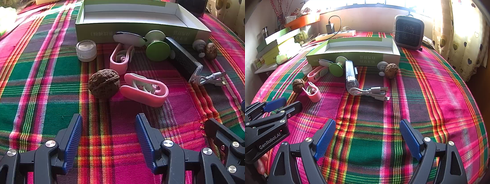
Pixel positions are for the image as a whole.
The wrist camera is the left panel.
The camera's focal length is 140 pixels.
the small white jar at x=86, y=50 breadth - 0.027 m
the pink clip at x=145, y=89 or the white oval gadget at x=129, y=39 farther away - the white oval gadget
